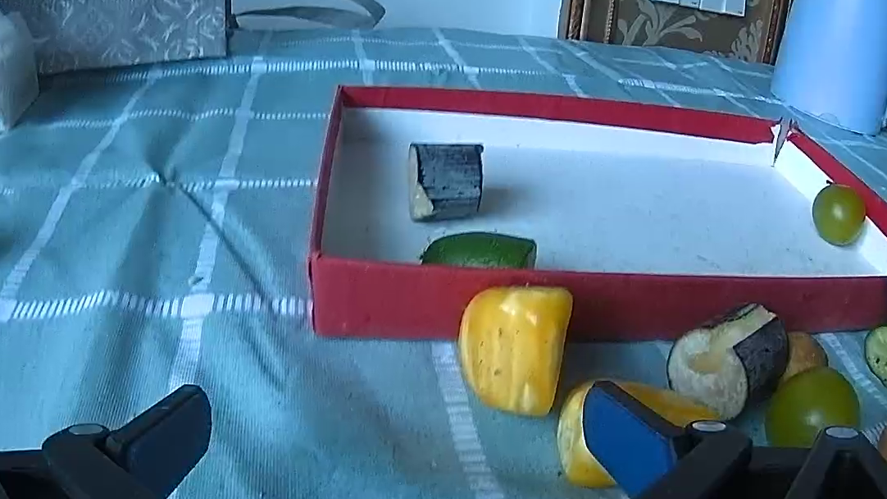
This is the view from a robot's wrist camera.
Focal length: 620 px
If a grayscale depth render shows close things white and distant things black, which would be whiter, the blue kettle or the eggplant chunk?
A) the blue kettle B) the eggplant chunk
B
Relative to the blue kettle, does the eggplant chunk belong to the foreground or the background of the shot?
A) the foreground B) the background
A
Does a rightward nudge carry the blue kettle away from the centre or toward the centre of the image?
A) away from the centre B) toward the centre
A
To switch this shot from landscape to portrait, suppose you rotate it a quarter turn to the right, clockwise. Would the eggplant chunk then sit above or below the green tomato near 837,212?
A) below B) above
B
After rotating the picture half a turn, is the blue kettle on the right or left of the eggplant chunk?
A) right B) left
B
